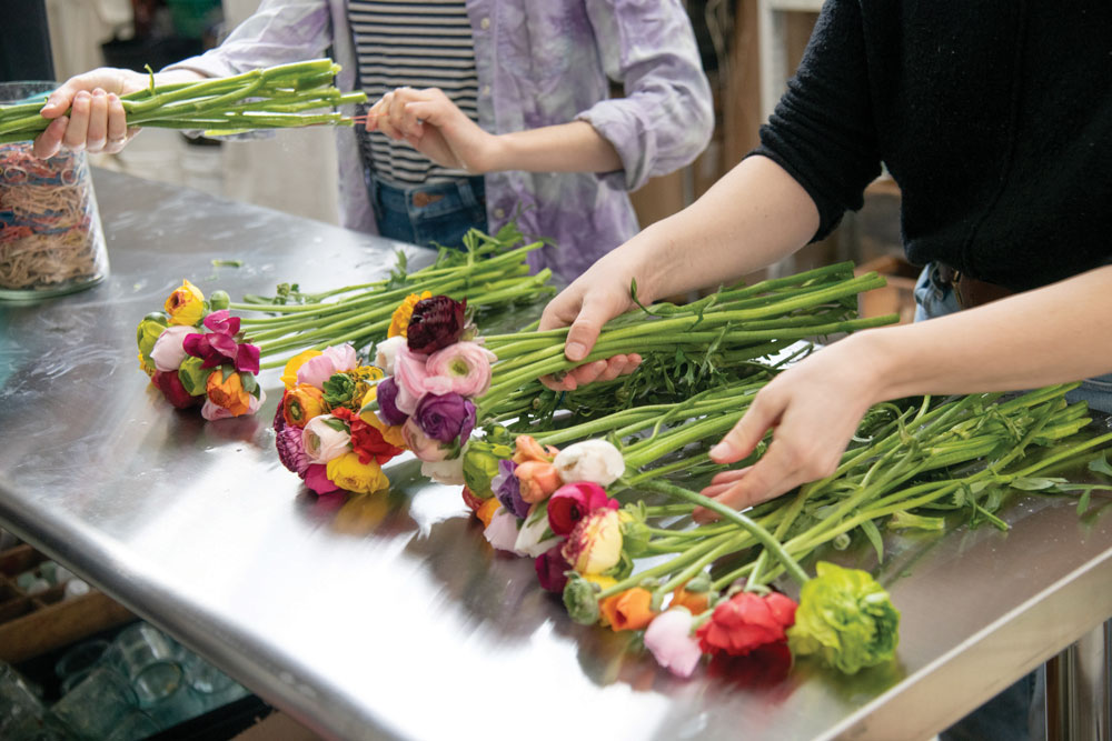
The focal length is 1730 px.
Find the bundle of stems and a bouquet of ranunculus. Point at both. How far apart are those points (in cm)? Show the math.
Bundle of stems: pixel (687, 332), depth ≈ 146.4 cm
Bouquet of ranunculus: pixel (432, 382), depth ≈ 127.0 cm
Gap across the image ≈ 20.7 cm
Depth gap = 146.4 - 127.0 = 19.4 cm
Straight-line distance = sqrt(gap across the image^2 + depth gap^2) = sqrt(20.7^2 + 19.4^2) = 28.4 cm
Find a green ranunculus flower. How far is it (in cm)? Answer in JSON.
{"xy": [845, 620], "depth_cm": 110.0}
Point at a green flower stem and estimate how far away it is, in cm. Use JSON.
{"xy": [737, 519], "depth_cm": 118.5}
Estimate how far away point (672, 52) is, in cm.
199.8
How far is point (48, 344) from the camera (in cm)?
180.5
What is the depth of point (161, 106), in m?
1.690
